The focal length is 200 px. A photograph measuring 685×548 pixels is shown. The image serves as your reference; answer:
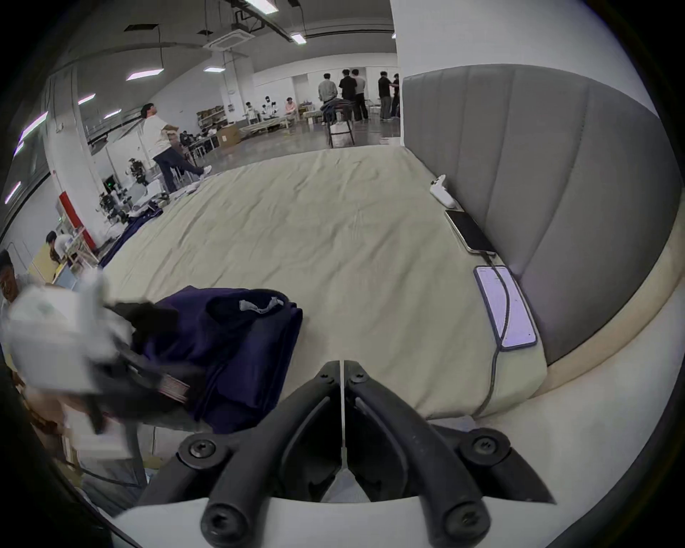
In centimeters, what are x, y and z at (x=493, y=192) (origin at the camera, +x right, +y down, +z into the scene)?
(30.5, -16.5, 31.2)

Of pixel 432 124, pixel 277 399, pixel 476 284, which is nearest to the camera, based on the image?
pixel 277 399

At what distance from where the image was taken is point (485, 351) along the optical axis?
0.745 feet

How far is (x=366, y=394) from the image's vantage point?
0.241 ft

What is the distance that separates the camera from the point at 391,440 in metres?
0.051

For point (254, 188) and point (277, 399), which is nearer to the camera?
point (277, 399)

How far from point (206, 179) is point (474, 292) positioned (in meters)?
1.453

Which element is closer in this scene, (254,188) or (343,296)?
(343,296)

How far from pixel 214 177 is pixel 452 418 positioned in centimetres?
145.3

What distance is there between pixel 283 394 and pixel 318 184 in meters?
0.598

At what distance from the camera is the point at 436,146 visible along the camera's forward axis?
528mm

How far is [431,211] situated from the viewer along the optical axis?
460mm

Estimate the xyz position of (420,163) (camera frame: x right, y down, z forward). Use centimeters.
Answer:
(30.8, -44.1, 69.2)

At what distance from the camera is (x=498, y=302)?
265 mm

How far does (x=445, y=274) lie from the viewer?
326 mm

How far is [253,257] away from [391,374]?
0.354m

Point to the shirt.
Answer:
(236, 334)

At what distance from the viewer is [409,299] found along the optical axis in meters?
0.303
